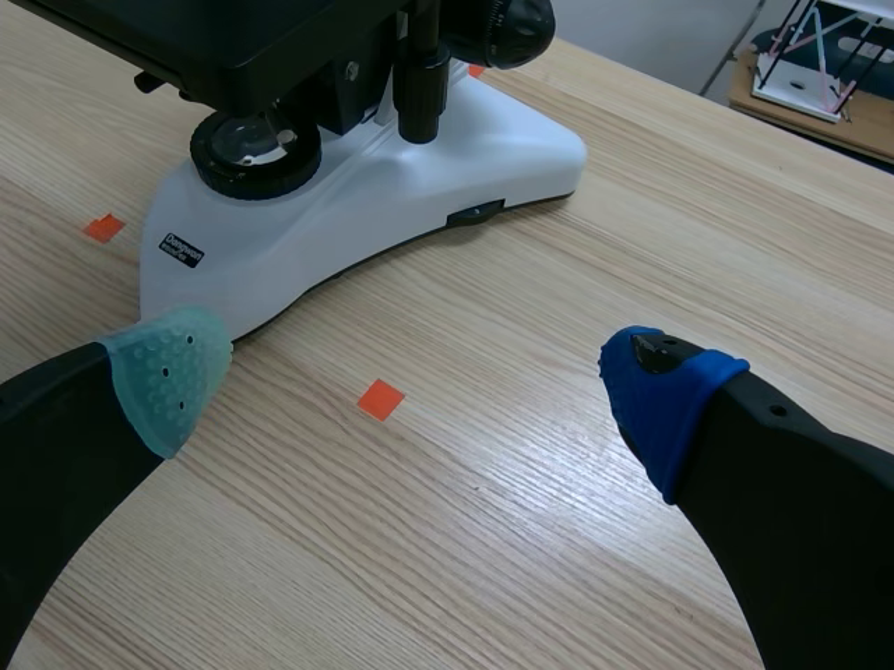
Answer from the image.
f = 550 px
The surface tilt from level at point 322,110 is 78°.
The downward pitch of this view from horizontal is 59°.
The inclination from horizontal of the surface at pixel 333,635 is 0°.
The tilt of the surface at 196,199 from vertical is 60°.
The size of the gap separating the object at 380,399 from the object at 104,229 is 19.5 centimeters.
